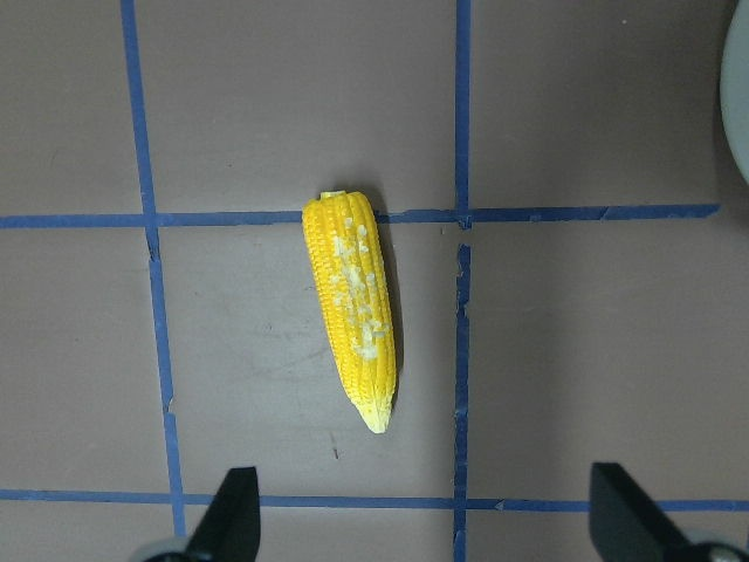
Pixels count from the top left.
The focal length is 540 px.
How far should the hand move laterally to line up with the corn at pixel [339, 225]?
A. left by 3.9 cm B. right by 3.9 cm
A

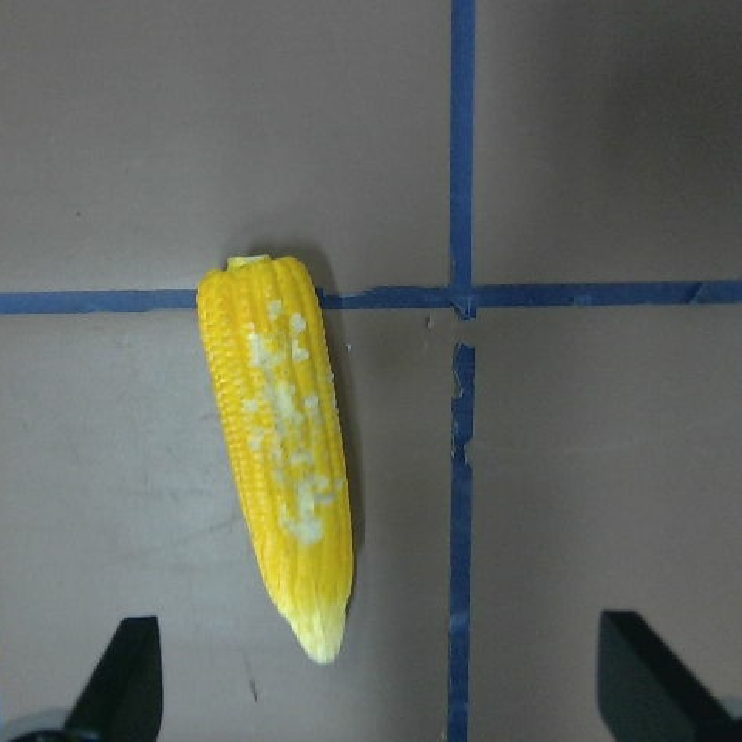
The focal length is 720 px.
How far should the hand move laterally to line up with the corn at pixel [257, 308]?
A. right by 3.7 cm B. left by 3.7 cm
B

